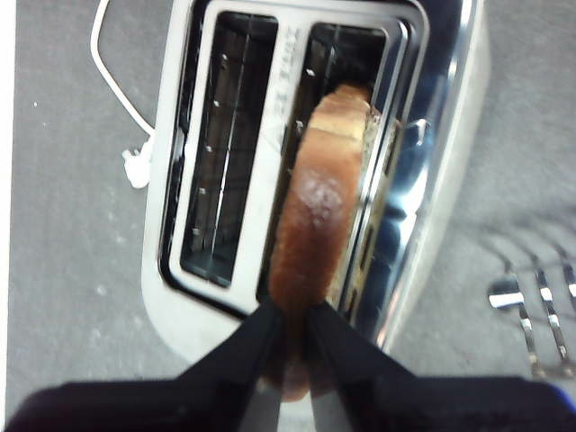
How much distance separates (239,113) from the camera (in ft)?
0.817

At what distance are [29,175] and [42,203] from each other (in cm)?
4.7

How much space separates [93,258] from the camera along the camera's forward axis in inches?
21.65

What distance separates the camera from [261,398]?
8.5cm

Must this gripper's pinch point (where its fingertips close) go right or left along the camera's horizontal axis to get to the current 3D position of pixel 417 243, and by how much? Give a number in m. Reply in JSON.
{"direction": "right", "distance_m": 0.055}

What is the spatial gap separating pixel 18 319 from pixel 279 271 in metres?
0.710

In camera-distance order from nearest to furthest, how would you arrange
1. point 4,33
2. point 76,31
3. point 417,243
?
point 417,243
point 76,31
point 4,33

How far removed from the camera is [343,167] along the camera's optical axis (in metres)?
0.102

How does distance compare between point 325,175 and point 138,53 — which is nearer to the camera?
point 325,175

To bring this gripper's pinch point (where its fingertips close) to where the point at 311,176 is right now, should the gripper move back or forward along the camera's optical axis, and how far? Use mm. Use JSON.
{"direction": "back", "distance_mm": 31}

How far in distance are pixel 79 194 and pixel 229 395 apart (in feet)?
1.829

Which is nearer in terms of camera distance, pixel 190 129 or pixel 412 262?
pixel 412 262

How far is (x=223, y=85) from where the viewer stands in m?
0.232

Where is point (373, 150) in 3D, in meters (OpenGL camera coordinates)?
(0.034, 0.029, -0.178)

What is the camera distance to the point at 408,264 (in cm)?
18.6

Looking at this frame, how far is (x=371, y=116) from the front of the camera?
6.96 inches

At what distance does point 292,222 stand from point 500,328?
11.77 inches

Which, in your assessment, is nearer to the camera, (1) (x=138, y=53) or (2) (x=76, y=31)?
(1) (x=138, y=53)

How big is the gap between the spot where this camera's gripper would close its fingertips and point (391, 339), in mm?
88

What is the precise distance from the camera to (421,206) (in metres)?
0.178

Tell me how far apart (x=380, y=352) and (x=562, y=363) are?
30.9cm

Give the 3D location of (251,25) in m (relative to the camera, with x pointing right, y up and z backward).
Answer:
(-0.023, 0.101, -0.217)

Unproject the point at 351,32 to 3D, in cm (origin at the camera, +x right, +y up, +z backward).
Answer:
(2.5, 8.1, -18.2)

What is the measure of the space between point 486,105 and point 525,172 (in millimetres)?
59

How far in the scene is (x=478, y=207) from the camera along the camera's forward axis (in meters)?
0.330

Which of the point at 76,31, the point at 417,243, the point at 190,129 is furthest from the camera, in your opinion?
the point at 76,31

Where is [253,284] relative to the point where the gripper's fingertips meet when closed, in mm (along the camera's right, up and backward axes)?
(-22, -9, -83)
